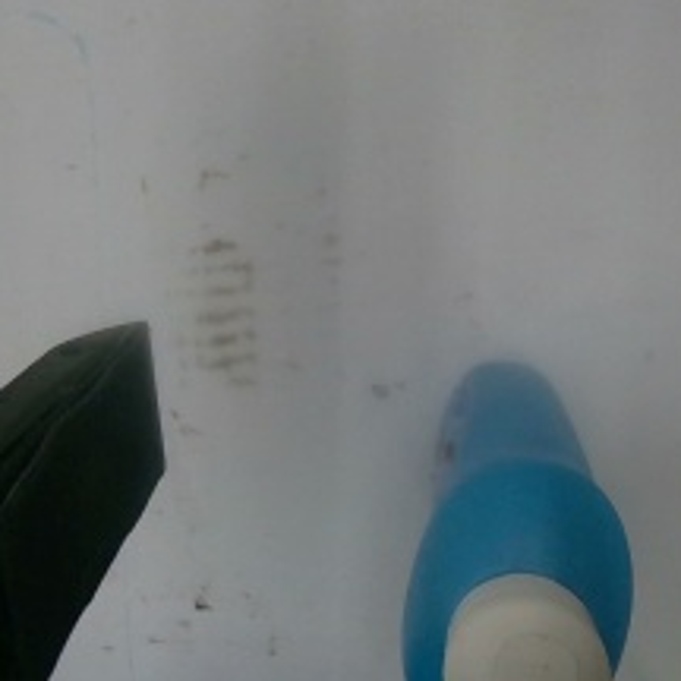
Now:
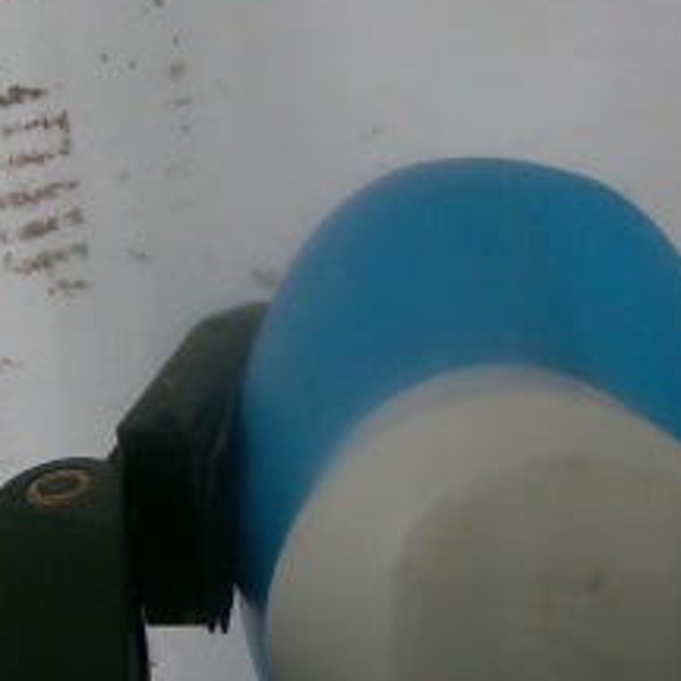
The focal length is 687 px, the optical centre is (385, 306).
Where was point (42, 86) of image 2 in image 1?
[235, 241]
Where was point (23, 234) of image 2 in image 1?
[212, 342]
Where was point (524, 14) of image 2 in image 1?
[586, 222]
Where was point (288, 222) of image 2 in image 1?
[399, 354]
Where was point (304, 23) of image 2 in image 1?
[424, 215]
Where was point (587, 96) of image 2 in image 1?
[628, 285]
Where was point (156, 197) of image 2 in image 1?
[307, 326]
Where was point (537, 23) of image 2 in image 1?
[595, 229]
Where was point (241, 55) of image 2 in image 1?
[377, 233]
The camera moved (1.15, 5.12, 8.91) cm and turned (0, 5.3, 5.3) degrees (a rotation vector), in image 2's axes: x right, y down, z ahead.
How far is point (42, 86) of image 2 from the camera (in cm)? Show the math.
Same point in image 1: (235, 241)
Lens distortion: small
Corrected for the turn = (235, 241) rotated by (0, -5.3, -5.3) degrees = (161, 257)
Disparity in y = 257 - 86 = 171 px
Pixels from centre = 257 - 306 = -49 px
Depth = (focal length * move down - pixels from centre * move ahead) / disparity = (687 * 5.12 - (-49) * 8.91) / 171 = (3517.44 - (-436.59)) / 171 = 3954.03 / 171 = 23.1 cm
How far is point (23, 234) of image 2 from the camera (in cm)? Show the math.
Same point in image 1: (212, 342)
Lens distortion: small
Corrected for the turn = (212, 342) rotated by (0, -5.3, -5.3) degrees = (147, 362)
Disparity in y = 362 - 234 = 128 px
Pixels from centre = 362 - 306 = 56 px
Depth = (focal length * move down - pixels from centre * move ahead) / disparity = (687 * 5.12 - 56 * 8.91) / 128 = (3517.44 - 498.96) / 128 = 3018.48 / 128 = 23.6 cm
